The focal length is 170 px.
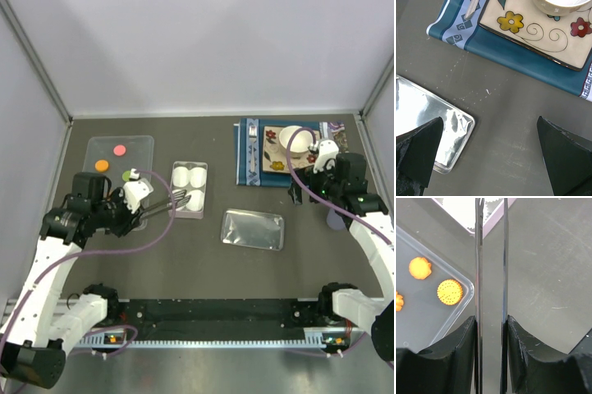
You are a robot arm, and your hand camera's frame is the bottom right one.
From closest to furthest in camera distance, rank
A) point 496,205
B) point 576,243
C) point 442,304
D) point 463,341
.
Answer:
point 463,341 < point 496,205 < point 576,243 < point 442,304

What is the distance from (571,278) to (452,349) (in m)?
0.288

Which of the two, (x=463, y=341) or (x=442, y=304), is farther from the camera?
(x=442, y=304)

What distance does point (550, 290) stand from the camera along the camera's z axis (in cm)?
31.6

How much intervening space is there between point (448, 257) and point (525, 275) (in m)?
0.151

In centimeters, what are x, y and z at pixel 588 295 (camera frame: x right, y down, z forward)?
(17.1, -0.1, 31.0)

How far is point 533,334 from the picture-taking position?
0.326m

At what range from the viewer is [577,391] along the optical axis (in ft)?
0.097

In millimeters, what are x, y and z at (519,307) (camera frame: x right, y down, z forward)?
(48, 22, 324)

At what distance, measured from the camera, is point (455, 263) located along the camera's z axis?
1.071 ft

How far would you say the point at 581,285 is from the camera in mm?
310

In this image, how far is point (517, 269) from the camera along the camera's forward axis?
0.317 metres

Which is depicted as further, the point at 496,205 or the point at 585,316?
the point at 585,316

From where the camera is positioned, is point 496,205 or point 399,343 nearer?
point 496,205

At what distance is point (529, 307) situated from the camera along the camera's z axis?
1.056ft

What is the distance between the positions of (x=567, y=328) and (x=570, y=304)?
45mm

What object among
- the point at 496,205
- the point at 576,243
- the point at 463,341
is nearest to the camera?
the point at 463,341

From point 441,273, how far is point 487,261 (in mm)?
93

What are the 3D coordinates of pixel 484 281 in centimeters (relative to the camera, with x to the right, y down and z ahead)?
(-1.8, -2.7, 32.5)

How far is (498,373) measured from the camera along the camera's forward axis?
1.117ft

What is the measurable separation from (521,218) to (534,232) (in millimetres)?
34

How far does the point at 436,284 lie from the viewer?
333 millimetres

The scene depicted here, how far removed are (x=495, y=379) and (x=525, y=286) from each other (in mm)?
198
